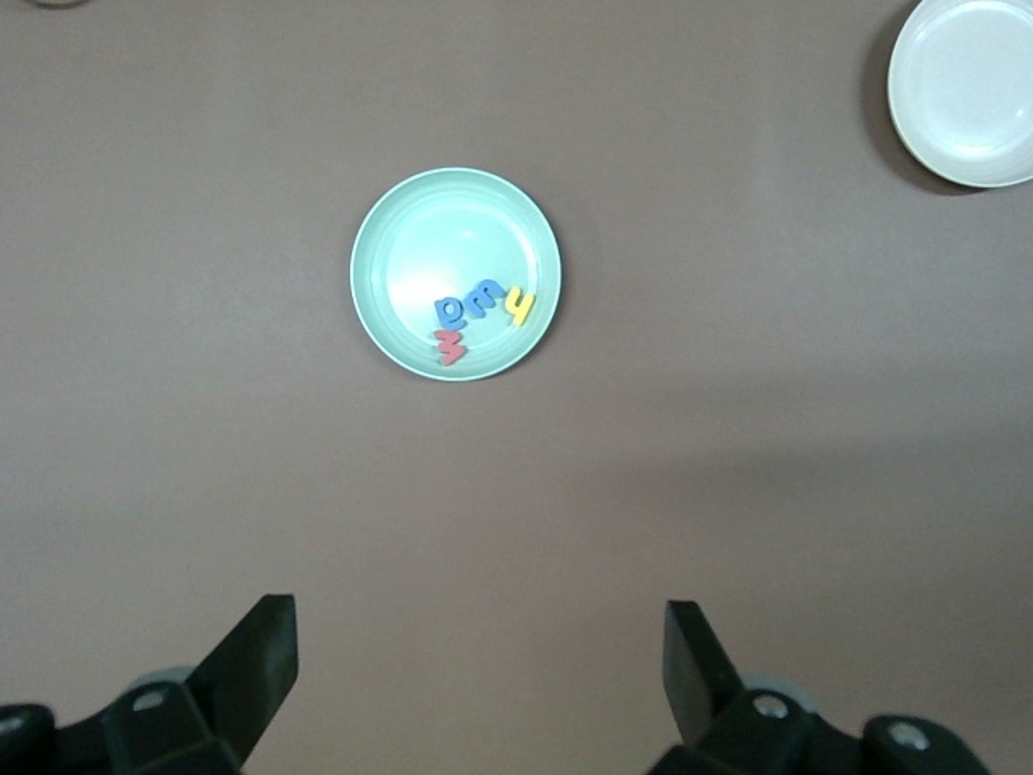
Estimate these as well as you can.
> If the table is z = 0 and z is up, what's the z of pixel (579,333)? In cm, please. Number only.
0.0
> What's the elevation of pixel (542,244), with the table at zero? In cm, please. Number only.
1.9
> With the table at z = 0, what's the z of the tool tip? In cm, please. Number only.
46.5
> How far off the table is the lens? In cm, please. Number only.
62.3
